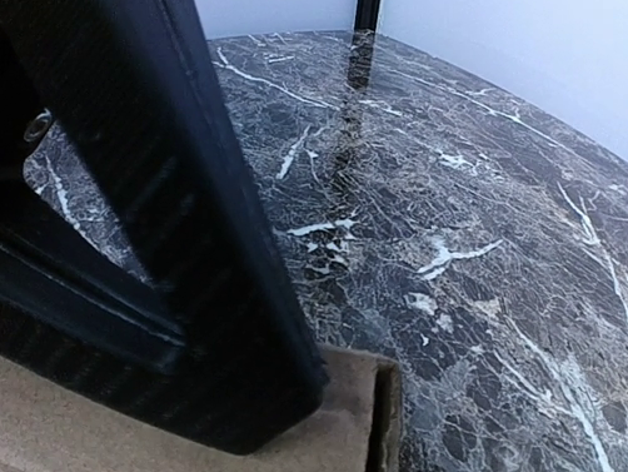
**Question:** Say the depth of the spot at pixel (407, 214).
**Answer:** 25.4 cm

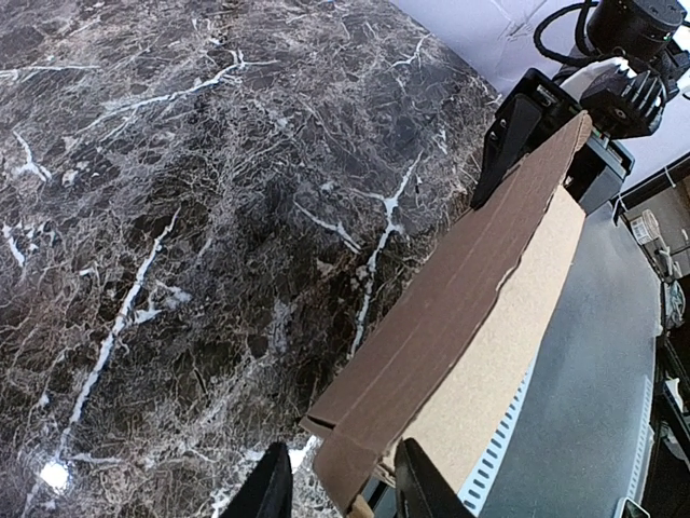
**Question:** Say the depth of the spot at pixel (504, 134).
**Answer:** 21.4 cm

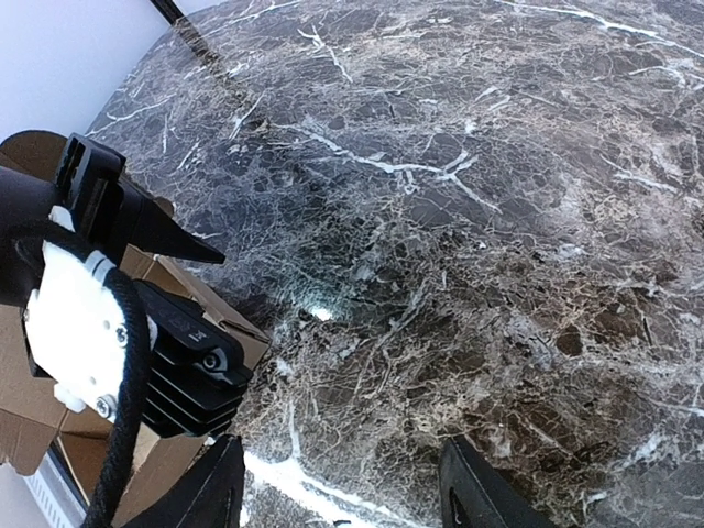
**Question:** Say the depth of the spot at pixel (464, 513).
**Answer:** 7.8 cm

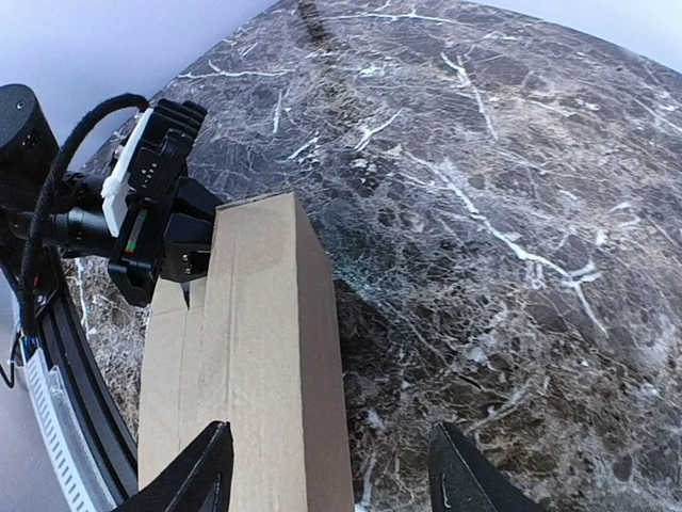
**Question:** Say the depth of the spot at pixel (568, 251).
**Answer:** 23.6 cm

